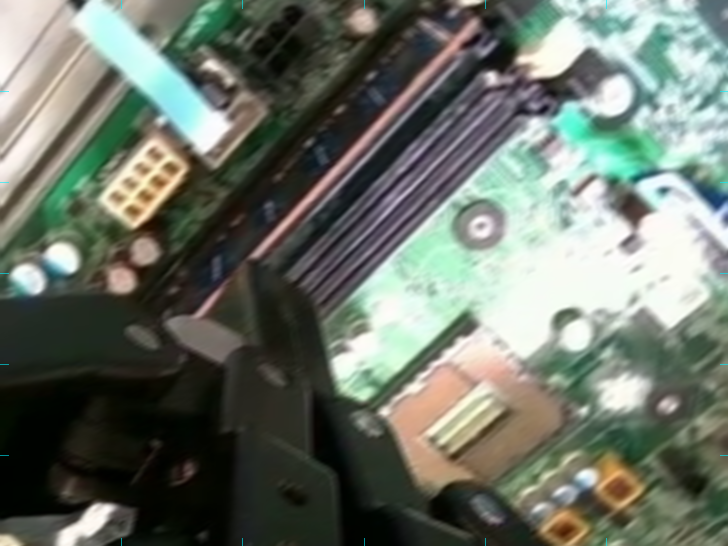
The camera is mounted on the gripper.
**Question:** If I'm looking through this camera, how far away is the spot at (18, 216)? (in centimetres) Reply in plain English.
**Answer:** The distance from the camera to the spot at (18, 216) comes out to 19.9cm.

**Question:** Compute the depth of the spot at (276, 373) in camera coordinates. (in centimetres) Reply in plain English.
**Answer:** The spot at (276, 373) has a depth from the camera of 12.4cm.

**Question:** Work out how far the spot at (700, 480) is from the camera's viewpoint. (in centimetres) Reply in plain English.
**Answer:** The z-distance from the camera to the spot at (700, 480) is 24.1cm.

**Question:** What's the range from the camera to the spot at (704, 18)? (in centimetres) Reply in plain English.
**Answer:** The distance from the camera to the spot at (704, 18) comes out to 19.9cm.

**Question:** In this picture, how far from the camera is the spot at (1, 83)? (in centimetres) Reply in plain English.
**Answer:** The distance from the camera to the spot at (1, 83) is 19.4cm.

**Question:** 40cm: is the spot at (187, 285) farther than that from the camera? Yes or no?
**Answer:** No

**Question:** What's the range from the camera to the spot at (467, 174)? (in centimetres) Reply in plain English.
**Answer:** The spot at (467, 174) sits 19.9cm from the camera.

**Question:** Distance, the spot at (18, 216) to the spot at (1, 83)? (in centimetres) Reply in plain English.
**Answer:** The spot at (18, 216) and the spot at (1, 83) sit about 3.0cm from each other.

